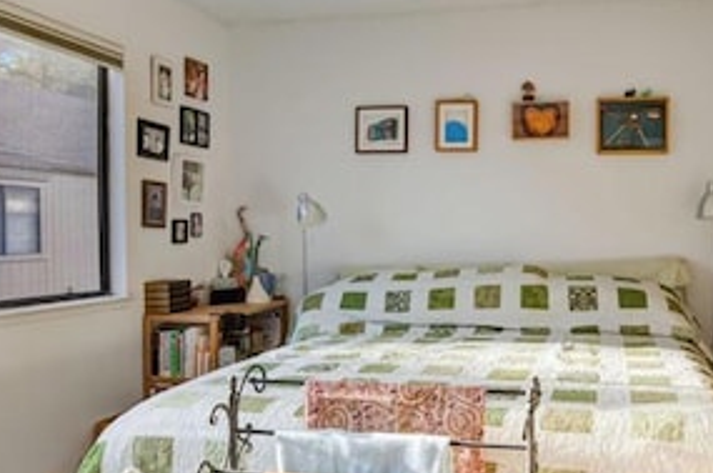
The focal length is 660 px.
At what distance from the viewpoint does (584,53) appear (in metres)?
3.54

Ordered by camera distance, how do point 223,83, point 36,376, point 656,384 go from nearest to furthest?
point 656,384
point 36,376
point 223,83

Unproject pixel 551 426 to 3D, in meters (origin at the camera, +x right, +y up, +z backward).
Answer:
(0.53, -0.51, -1.70)

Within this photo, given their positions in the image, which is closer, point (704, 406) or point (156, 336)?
point (704, 406)

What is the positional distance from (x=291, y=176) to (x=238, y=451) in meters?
2.52

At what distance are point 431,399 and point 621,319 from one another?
5.65 feet

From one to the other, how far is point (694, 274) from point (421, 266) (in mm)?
1530

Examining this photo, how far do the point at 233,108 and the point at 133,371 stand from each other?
5.57 ft

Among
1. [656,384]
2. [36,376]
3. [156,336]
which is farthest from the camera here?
[156,336]

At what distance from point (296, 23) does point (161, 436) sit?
2888 millimetres

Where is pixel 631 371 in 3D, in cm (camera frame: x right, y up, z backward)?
(99, -49, -221)

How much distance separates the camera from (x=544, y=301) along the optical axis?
3.15 metres

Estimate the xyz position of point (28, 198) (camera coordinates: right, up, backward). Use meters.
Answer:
(-1.36, 0.16, -3.17)

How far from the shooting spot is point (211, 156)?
13.6 ft

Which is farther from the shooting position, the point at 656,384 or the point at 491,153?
the point at 491,153

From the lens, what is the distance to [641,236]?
3418 millimetres

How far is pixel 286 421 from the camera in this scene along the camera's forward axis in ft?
6.30

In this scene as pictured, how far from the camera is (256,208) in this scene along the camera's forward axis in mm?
4285

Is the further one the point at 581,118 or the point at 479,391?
the point at 581,118

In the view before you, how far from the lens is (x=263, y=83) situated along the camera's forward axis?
4267 mm

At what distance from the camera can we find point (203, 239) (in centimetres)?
409

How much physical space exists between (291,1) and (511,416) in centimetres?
284

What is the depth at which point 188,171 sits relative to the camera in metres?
3.96
